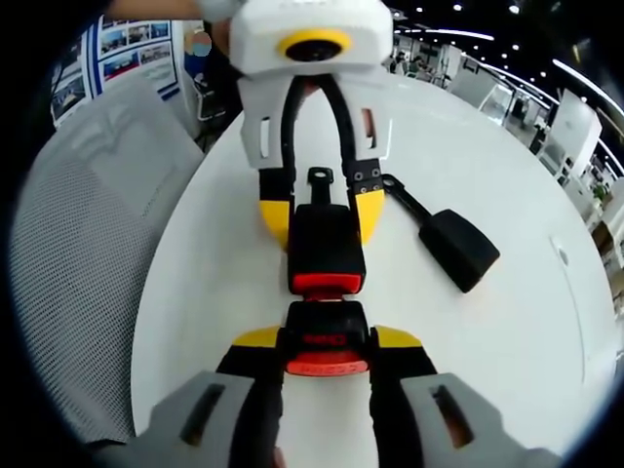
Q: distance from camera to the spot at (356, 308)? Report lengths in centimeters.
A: 11.9 centimeters.
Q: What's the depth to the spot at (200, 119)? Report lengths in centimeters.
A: 137.7 centimeters.
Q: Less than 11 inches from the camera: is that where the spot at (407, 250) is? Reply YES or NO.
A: YES.
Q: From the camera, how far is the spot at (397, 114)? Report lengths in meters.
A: 0.401 meters.
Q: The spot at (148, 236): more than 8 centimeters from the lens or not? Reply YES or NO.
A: YES.
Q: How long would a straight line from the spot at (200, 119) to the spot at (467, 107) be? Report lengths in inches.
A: 78.4 inches.
